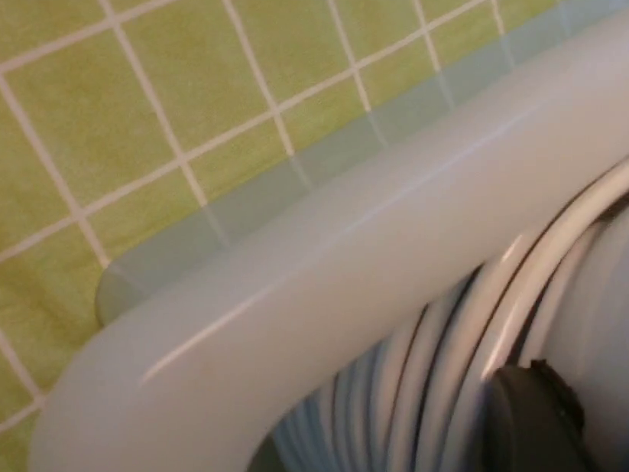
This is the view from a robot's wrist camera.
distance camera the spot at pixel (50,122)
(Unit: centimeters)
21.0 centimetres.
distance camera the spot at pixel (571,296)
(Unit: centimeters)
11.6 centimetres.
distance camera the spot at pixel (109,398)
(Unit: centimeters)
8.4 centimetres.
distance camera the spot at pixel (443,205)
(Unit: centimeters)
10.4 centimetres.
